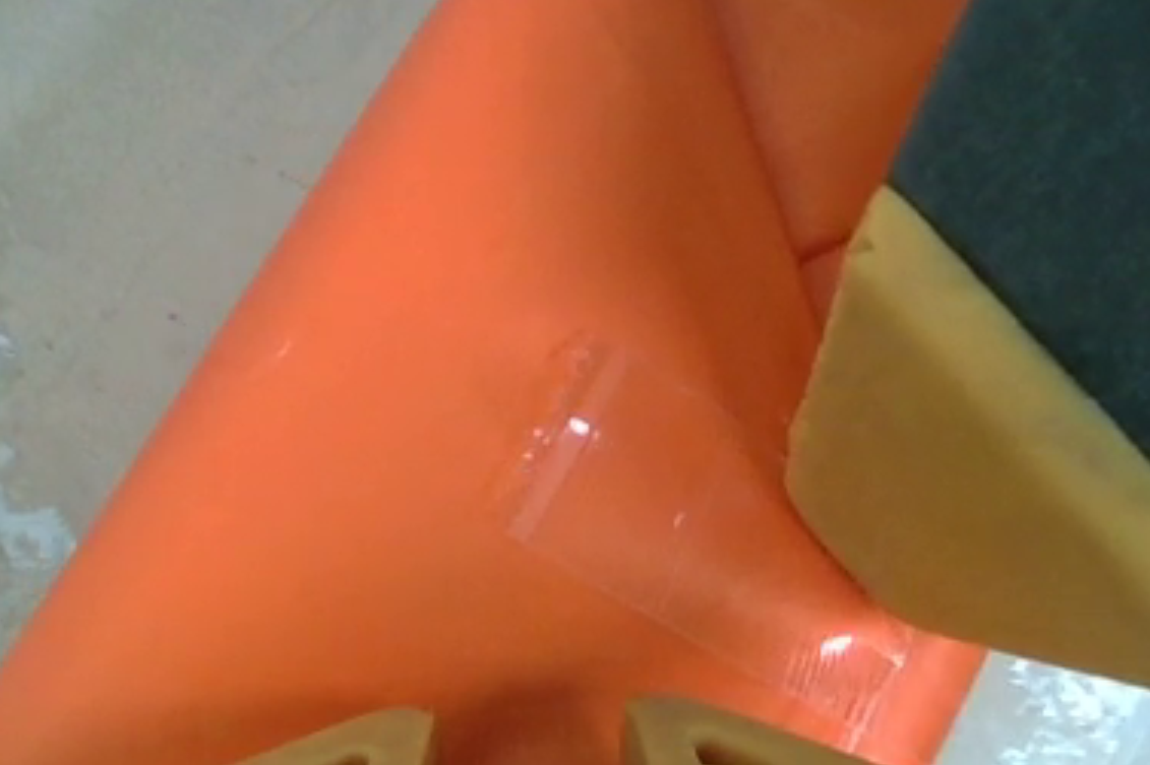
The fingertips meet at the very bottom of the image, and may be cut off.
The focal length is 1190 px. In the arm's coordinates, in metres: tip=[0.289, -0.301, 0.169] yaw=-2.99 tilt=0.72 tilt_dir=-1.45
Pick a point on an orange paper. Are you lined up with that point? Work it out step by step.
Orange paper: at (462, 470)
Going straight down, the gripper lands at: (525, 751)
Gap right in the picture ≈ -0.006 m
Gap up in the picture ≈ 0.021 m
Picture right, in the arm's axes = (cos(yaw), sin(yaw)) = (cos(-2.99), sin(-2.99)) = (-0.989, -0.151)
Picture up, in the arm's axes = (-sin(yaw), cos(yaw)) = (0.151, -0.989)
Move = gap right · picture right + gap up · picture up = -0.006 · (-0.989, -0.151) + 0.021 · (0.151, -0.989) = (0.009, -0.020) m
Target = tip + move = (0.289, -0.301) + (0.009, -0.020) = (0.298, -0.321) m
Distance to move = √(0.009² + (-0.020)²) = 0.022 m
Lined up (within 0.02 m)? 0.022 ≥ 0.02, so no
